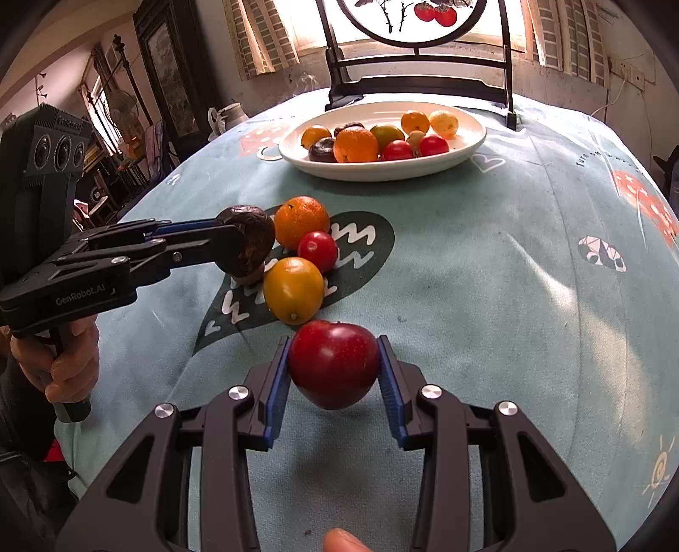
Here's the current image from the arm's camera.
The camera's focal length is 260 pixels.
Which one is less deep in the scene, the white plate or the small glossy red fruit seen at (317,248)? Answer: The small glossy red fruit.
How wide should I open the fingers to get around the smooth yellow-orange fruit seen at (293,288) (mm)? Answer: 37 mm.
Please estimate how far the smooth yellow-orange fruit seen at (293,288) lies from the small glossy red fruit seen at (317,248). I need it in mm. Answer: 38 mm.
